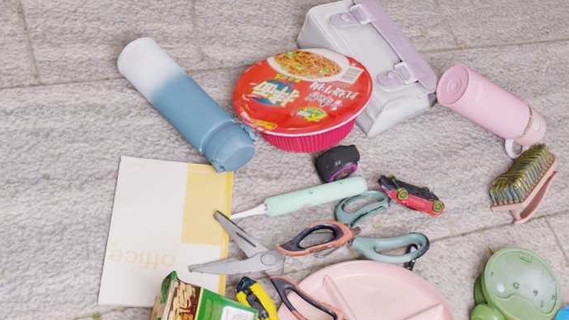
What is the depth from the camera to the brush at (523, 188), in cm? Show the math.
Edges: (541, 142), (496, 211)
Actual span across the line of sight ≈ 12.6 cm
Apparent span = √((541 − 496)² + (211 − 142)²) = 82 px
Focal length ≈ 750 px
Distance from the camera = focal length × actual span ÷ apparent span = 750 × 12.6 ÷ 82 = 115.2 cm
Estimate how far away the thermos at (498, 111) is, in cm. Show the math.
Edges: (443, 73), (536, 143)
Actual span across the line of sight ≈ 17.8 cm
Apparent span = √((536 − 443)² + (143 − 73)²) = 116 px
Distance from the camera = focal length × actual span ÷ apparent span = 750 × 17.8 ÷ 116 = 115.1 cm
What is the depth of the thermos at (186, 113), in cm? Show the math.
Edges: (128, 43), (247, 163)
Actual span across the line of sight ≈ 22.3 cm
Apparent span = √((247 − 128)² + (163 − 43)²) = 169 px
Distance from the camera = focal length × actual span ÷ apparent span = 750 × 22.3 ÷ 169 = 99.0 cm
